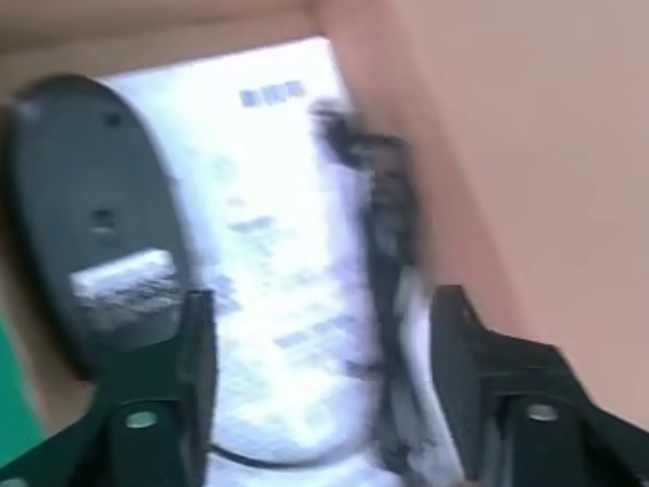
Comparing the spot at pixel (x=53, y=260) and the spot at pixel (x=406, y=368), the smaller distance from the camera belongs to the spot at pixel (x=53, y=260).
The photo places the spot at pixel (x=264, y=424) at a depth of 31.2 centimeters.
From where the picture was taken, the spot at pixel (x=247, y=116) is about 35.1 centimeters away.
The distance from the camera to the spot at pixel (x=49, y=309) is 27.4 centimeters.
Along the camera's viewing axis, the spot at pixel (x=307, y=29) is 37.1 centimeters out.
